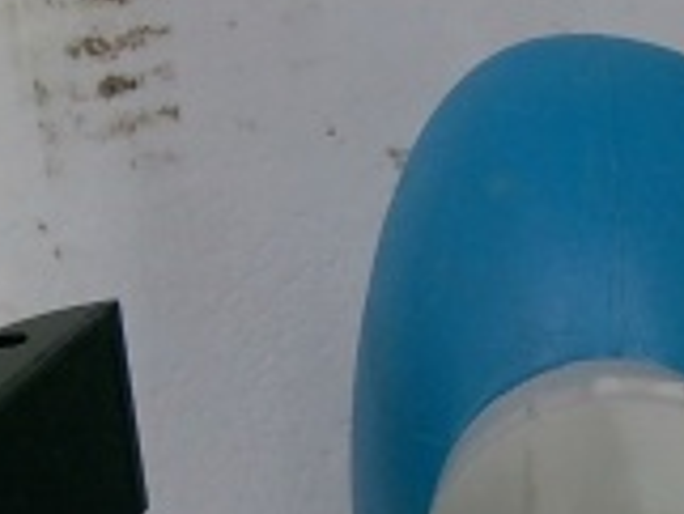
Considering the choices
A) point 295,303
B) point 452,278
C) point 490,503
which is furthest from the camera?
point 295,303

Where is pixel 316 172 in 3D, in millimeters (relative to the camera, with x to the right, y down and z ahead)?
(-6, -23, 261)

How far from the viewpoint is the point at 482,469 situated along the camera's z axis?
72mm

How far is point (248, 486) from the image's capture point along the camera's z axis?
27.2 cm

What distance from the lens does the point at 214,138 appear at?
10.40 inches

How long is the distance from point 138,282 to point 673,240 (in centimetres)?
20.3

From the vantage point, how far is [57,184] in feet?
0.893

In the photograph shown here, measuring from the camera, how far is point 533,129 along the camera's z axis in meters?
0.096

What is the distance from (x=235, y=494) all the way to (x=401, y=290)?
18.9 cm

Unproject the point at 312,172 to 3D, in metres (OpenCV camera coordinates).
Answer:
(-0.007, -0.023, 0.261)

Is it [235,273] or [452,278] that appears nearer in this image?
[452,278]

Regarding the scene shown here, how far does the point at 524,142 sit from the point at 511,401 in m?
0.030

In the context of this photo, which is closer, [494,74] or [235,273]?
[494,74]

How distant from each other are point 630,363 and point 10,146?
22.8 cm

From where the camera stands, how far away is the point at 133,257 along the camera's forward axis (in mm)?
271

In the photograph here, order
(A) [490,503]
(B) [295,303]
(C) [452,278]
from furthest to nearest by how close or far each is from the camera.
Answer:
(B) [295,303]
(C) [452,278]
(A) [490,503]

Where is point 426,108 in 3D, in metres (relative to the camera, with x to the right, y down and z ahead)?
(0.024, -0.040, 0.255)

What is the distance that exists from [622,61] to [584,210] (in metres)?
0.023

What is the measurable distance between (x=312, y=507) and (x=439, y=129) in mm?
187

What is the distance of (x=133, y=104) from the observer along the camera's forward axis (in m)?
0.267

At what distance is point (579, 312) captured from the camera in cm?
8.6

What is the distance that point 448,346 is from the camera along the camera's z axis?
9.1cm

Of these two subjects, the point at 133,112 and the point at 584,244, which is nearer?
the point at 584,244
